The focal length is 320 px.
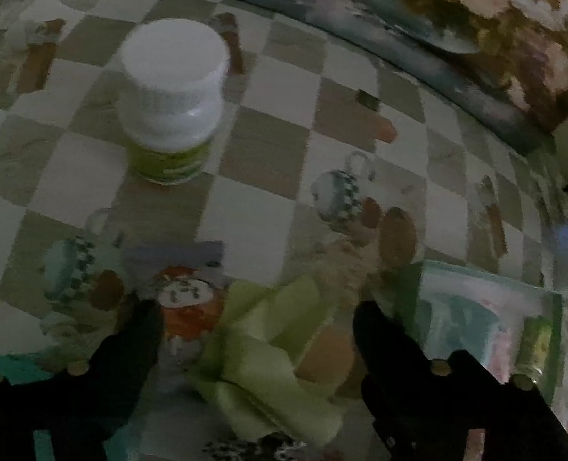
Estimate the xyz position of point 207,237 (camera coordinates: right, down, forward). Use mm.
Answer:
(-50, 5, 202)

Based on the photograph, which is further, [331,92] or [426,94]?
[426,94]

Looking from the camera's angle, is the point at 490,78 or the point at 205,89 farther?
the point at 490,78

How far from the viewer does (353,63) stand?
293 mm

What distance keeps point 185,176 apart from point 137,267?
0.214 feet

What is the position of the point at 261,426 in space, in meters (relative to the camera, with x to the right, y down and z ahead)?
(-0.010, 0.107, 0.149)

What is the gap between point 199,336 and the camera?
0.168 m

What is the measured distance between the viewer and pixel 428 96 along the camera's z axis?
322 mm

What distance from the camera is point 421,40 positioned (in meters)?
0.285

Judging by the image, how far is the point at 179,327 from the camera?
164 millimetres

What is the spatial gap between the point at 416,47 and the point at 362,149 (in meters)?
0.164

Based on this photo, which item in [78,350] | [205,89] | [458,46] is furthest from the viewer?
[458,46]

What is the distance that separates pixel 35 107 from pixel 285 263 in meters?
0.230

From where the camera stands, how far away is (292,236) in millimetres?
221

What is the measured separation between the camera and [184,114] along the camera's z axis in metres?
0.132

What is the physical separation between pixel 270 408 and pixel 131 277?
113mm

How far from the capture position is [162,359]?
153mm

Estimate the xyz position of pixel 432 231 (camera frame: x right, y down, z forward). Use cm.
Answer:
(13.4, 0.2, 26.4)

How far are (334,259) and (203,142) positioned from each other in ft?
0.406

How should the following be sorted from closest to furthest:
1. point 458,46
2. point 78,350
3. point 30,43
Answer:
1. point 78,350
2. point 30,43
3. point 458,46

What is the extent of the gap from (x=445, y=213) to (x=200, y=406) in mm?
262

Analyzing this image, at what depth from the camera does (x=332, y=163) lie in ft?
0.814
